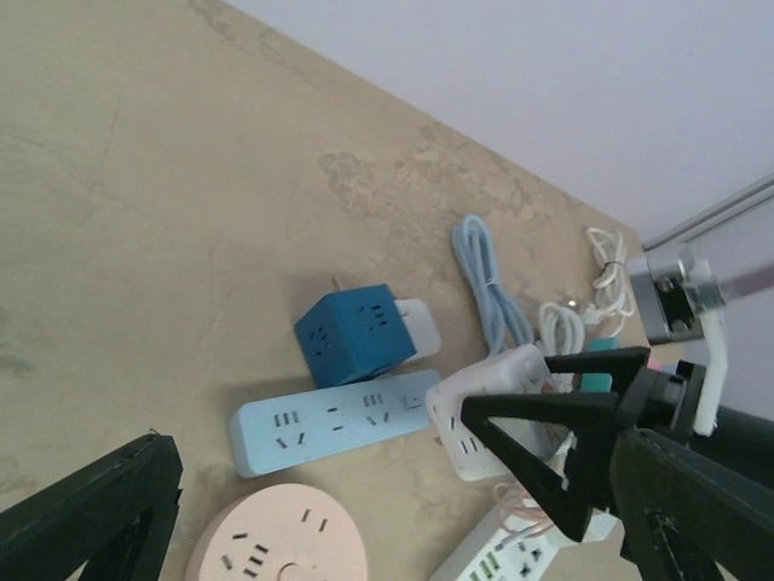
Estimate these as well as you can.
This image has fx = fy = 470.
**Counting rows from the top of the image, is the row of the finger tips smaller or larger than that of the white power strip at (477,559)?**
Smaller.

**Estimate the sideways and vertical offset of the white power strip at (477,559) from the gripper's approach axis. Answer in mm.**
59 mm to the right; 240 mm down.

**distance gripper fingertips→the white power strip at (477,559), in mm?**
286 mm.

